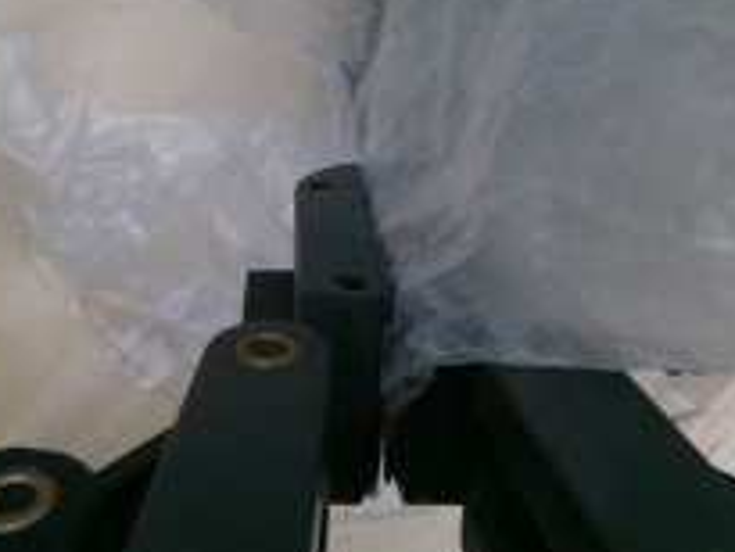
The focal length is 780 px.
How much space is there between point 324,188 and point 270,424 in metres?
0.045

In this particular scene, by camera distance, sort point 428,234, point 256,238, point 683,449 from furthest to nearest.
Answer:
point 256,238
point 428,234
point 683,449

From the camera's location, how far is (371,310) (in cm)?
8.4

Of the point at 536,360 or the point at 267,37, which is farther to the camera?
the point at 267,37

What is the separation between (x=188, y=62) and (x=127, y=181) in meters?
0.024

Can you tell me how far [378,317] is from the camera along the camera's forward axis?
0.085 metres

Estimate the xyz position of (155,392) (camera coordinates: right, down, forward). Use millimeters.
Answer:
(-36, 20, 131)

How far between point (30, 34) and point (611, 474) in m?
0.126

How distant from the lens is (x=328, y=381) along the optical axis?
7.2cm

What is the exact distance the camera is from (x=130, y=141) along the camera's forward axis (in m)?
0.135

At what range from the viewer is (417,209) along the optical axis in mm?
94

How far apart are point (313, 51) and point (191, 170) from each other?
0.096 feet

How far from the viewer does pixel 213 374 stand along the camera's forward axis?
72mm

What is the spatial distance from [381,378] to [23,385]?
0.262 ft

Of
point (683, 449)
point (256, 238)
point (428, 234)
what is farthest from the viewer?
point (256, 238)

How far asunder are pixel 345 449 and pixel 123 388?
0.203ft

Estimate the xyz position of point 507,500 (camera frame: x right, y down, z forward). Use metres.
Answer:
(0.013, 0.021, 0.077)

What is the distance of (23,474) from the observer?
6.2 centimetres

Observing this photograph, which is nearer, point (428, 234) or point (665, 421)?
point (665, 421)

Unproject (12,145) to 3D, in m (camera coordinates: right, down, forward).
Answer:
(-0.065, -0.024, 0.136)

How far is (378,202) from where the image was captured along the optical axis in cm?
9.9

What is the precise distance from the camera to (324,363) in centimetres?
7.4

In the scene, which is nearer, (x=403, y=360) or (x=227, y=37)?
(x=403, y=360)
